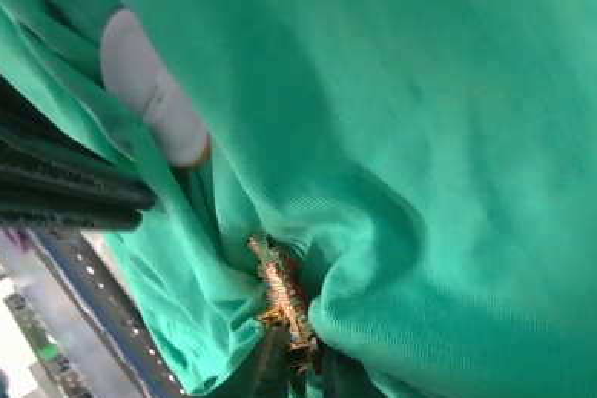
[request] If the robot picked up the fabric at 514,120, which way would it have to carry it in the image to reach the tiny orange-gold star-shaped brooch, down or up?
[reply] down
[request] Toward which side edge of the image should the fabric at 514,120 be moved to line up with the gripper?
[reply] left
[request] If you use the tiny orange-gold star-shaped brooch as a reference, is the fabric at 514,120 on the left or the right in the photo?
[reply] right
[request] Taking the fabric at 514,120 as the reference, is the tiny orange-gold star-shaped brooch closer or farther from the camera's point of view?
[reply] farther
